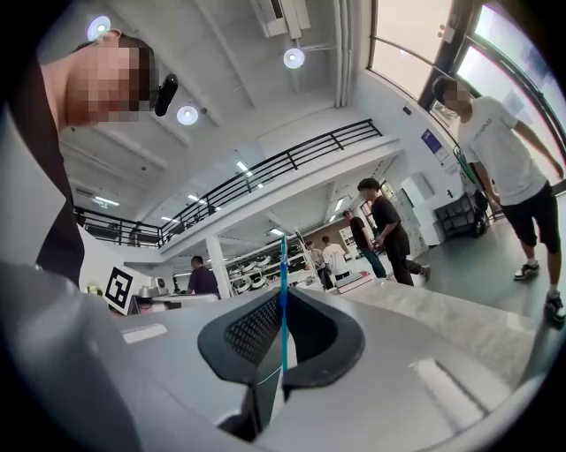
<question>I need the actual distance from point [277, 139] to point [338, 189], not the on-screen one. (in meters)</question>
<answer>2.512</answer>
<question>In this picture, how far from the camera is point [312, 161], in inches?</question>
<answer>122.1</answer>
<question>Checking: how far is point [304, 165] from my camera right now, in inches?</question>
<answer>123.4</answer>
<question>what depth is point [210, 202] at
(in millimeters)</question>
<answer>3964</answer>
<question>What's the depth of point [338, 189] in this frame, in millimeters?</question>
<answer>4119</answer>
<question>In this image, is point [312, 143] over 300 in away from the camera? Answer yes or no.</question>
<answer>no</answer>
